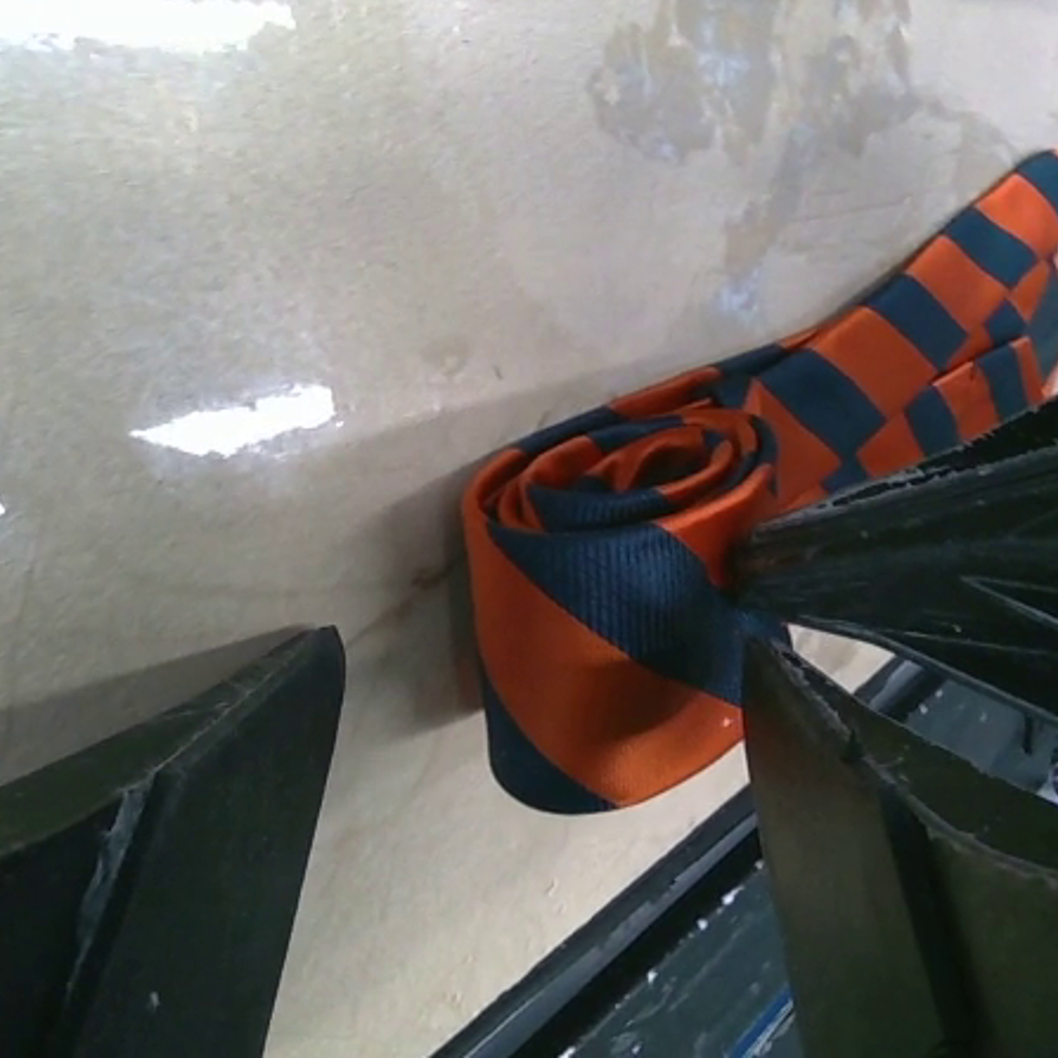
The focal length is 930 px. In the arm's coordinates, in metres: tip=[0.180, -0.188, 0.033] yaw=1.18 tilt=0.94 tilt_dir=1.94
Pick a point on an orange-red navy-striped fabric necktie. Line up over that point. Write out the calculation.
Orange-red navy-striped fabric necktie: pixel (607, 519)
Where the gripper would land: (537, 650)
Error right in the picture ~ 0.013 m
Error up in the picture ~ 0.021 m
Picture right, in the arm's axes = (cos(yaw), sin(yaw)) = (cos(1.18), sin(1.18)) = (0.381, 0.925)
Picture up, in the arm's axes = (-sin(yaw), cos(yaw)) = (-0.925, 0.381)
Move = error right * picture right + error up * picture up = 0.013 * (0.381, 0.925) + 0.021 * (-0.925, 0.381) = (-0.014, 0.020) m
New position = tip + move = (0.180, -0.188) + (-0.014, 0.020) = (0.166, -0.168) m
Distance to move = sqrt((-0.014)**2 + 0.020**2) = 0.024 m
Lined up before the move (within 0.02 m)? 0.024 >= 0.02, so no
